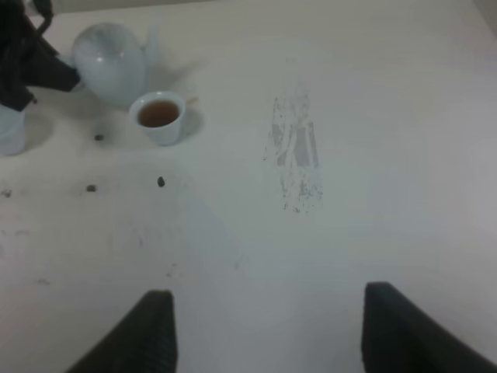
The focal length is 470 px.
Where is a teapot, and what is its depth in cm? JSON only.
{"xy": [111, 61], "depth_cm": 46.2}
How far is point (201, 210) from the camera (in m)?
0.440
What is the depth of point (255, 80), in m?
0.555
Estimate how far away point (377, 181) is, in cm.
44.7
